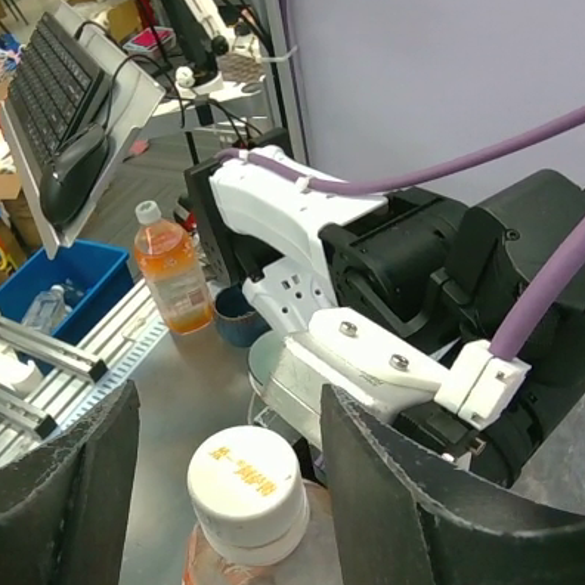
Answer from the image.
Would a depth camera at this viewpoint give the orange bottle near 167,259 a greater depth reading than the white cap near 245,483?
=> yes
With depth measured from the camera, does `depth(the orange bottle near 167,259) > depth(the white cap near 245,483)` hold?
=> yes
